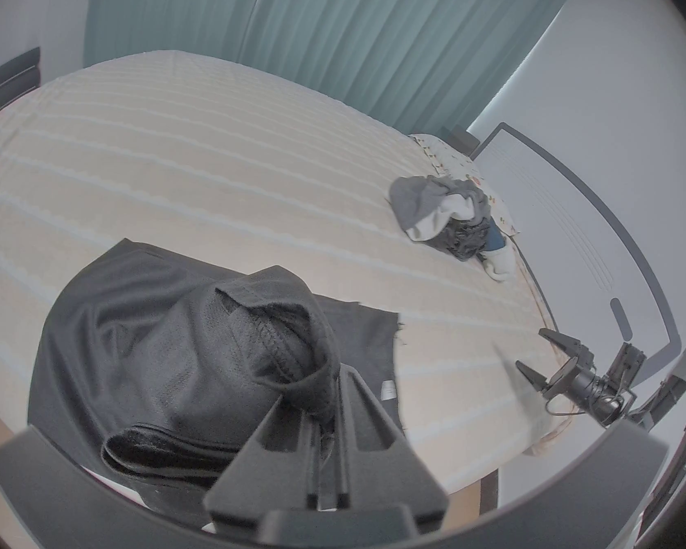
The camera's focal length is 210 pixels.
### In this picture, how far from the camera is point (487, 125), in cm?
That's 110.8 cm.

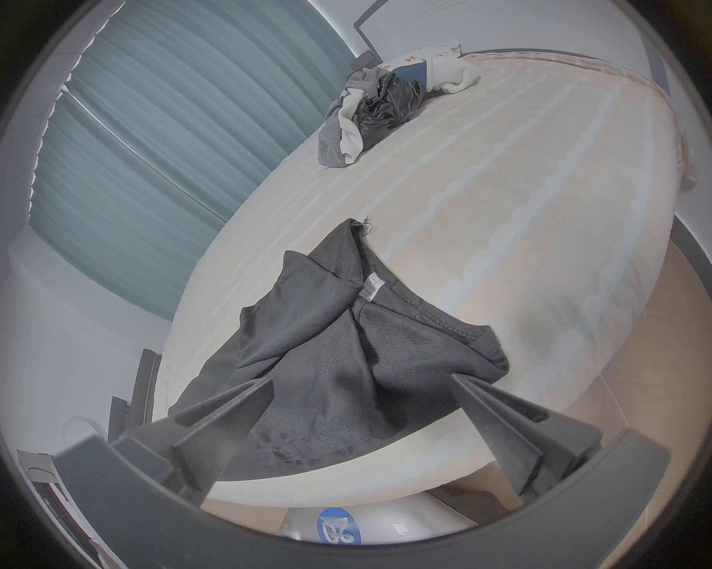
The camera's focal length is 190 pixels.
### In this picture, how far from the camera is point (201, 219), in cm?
That's 135.6 cm.

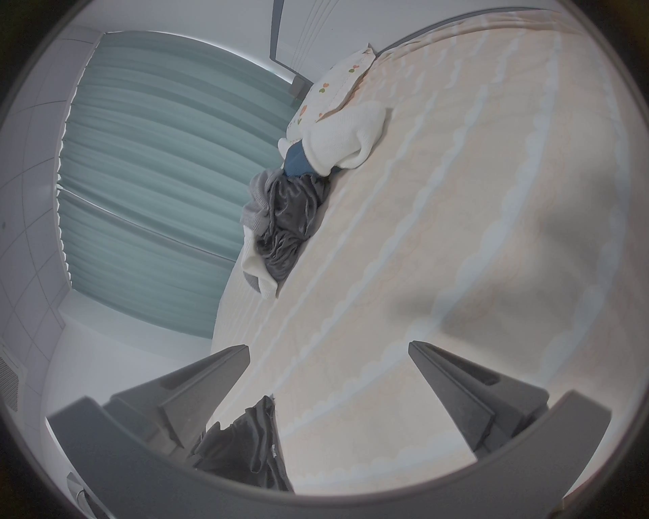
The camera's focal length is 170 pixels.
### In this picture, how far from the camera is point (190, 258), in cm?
That's 158.8 cm.

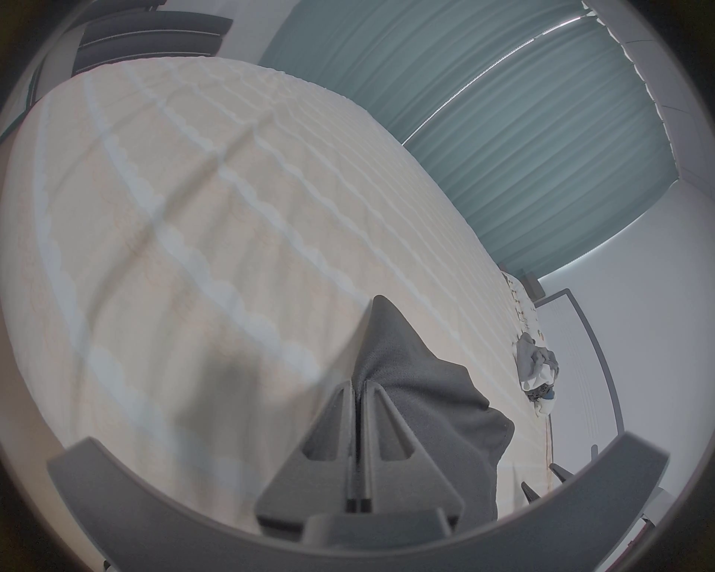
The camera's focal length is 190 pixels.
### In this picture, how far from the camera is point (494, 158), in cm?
That's 106.9 cm.

